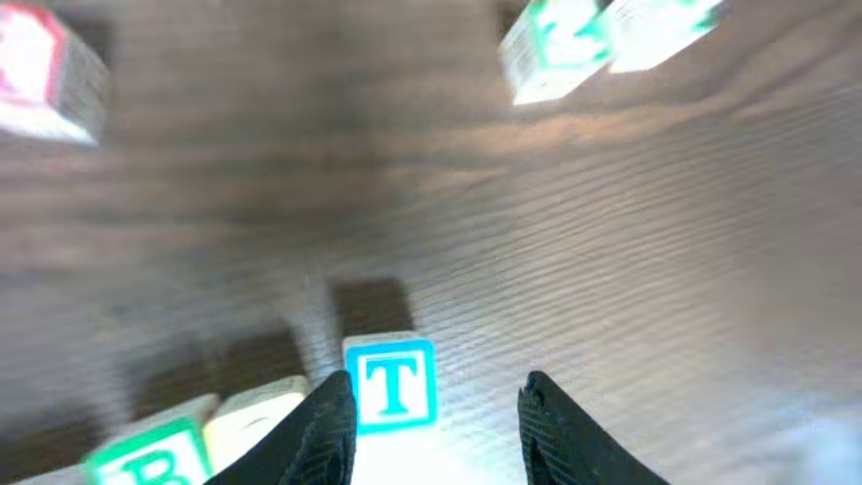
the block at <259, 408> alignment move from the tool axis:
5.4 cm to the left and 3.5 cm down.
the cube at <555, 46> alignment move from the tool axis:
5.0 cm to the right and 6.6 cm up.
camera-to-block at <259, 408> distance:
13.7 cm.
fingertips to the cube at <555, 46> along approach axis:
12.5 cm.
